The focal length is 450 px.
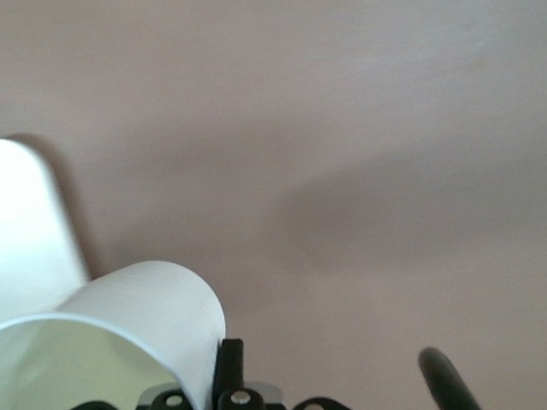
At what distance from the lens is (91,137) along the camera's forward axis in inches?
11.21

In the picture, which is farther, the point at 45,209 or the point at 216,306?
the point at 45,209

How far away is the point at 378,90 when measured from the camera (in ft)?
0.89

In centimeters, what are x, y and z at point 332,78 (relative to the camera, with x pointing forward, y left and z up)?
(27.1, -3.6, 7.7)

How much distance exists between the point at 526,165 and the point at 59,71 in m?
0.30

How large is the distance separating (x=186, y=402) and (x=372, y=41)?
227mm

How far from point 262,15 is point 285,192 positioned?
0.11 meters

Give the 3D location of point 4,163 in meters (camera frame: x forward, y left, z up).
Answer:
(0.287, 0.182, 0.028)

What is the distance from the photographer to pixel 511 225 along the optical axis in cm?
28.7

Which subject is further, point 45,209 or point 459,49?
point 45,209

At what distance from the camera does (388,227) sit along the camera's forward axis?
0.29m

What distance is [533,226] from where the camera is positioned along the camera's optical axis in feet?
0.94

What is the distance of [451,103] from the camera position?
27.2 centimetres

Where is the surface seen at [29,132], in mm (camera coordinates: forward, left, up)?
(285, 163, 48)

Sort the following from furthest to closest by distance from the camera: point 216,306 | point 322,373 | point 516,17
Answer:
point 322,373
point 516,17
point 216,306

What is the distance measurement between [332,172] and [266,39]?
0.09 metres

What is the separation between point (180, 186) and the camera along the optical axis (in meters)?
0.29

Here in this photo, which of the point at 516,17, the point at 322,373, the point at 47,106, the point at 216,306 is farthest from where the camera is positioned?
the point at 322,373

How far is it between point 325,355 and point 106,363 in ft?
0.57

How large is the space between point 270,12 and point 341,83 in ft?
0.20

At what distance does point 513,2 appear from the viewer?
0.26 metres

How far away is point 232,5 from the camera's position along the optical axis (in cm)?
26.4

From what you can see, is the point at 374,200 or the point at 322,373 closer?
the point at 374,200
